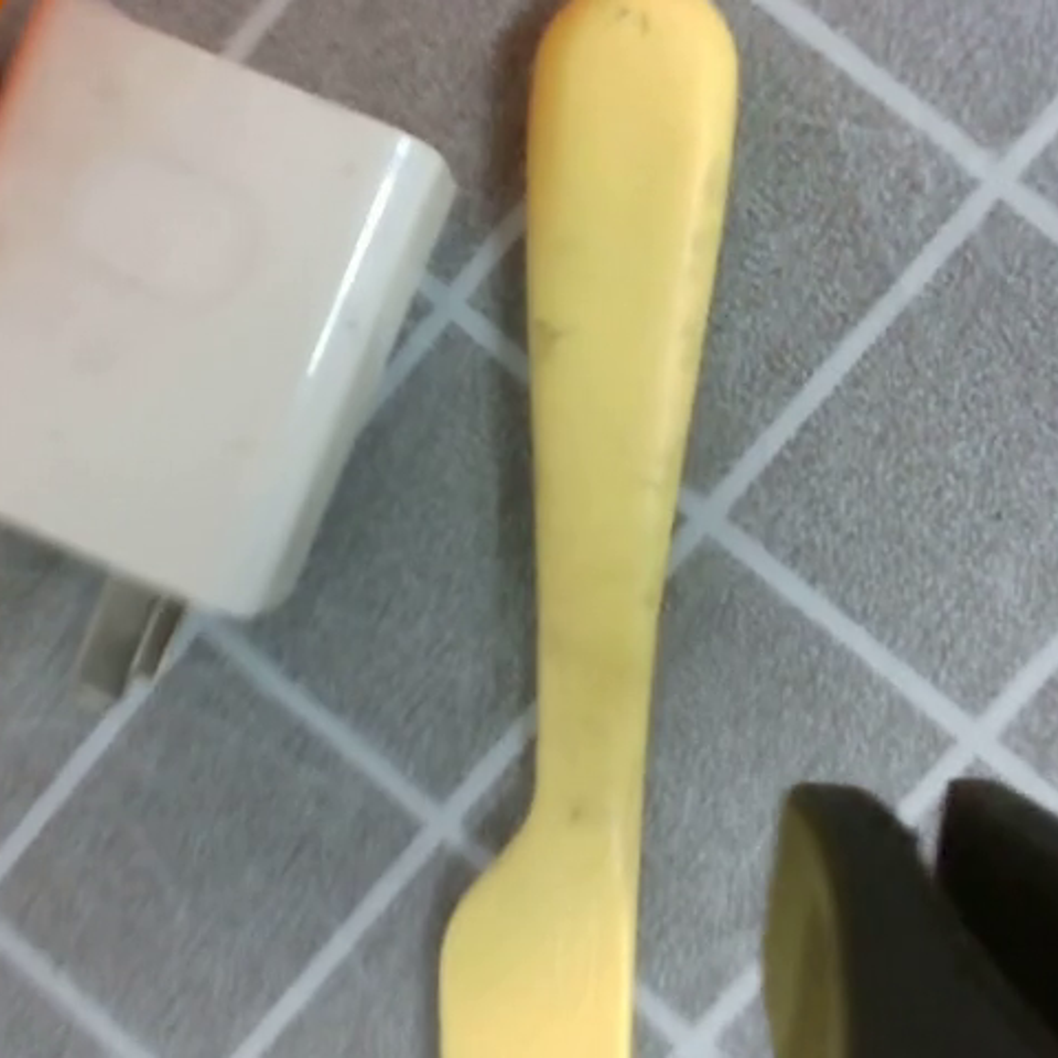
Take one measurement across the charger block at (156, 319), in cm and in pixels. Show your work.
True span: about 5.1 cm
Edges: (62, 547), (259, 75)
Span in the image = sqrt((259 - 62)^2 + (547 - 75)^2) = 511 px
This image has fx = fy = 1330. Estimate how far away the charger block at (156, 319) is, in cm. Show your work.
Depth = focal length * true span / span in the image = 1330 * 5.1 / 511 = 13.3 cm
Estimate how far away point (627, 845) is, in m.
0.15
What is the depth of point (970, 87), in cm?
14.8
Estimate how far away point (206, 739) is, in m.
0.16
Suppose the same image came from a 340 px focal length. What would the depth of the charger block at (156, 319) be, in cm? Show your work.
Depth = focal length * true span / span in the image = 340 * 5.1 / 511 = 3.4 cm
